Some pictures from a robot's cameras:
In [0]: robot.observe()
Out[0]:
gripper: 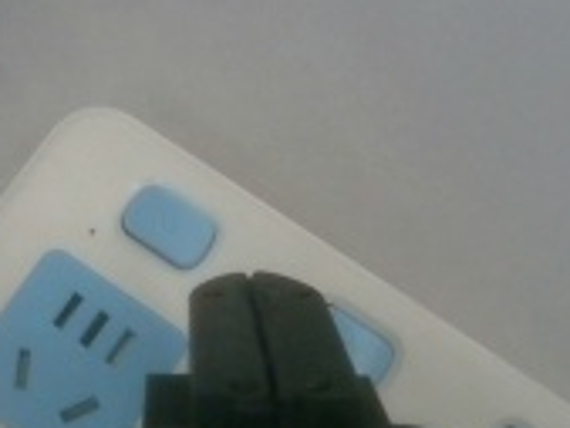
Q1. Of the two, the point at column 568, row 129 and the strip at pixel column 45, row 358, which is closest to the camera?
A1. The strip at pixel column 45, row 358.

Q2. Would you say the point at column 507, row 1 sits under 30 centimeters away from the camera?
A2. Yep.

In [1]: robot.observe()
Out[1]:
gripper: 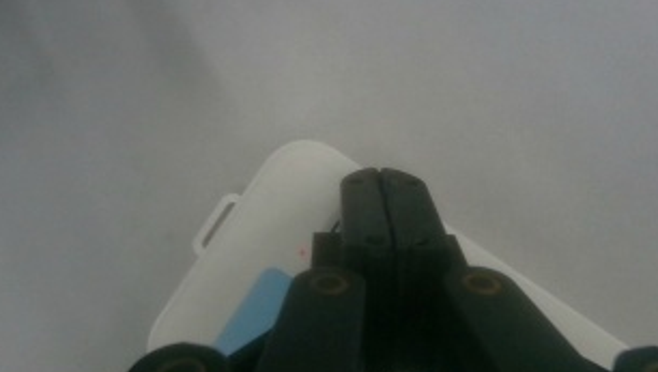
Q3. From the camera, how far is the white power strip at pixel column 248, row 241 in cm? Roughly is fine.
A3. Around 11 centimeters.

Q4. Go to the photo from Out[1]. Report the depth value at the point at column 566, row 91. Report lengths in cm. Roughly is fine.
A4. Around 14 centimeters.

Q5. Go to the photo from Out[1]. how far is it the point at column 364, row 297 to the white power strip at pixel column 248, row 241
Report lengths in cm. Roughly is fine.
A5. Around 5 centimeters.

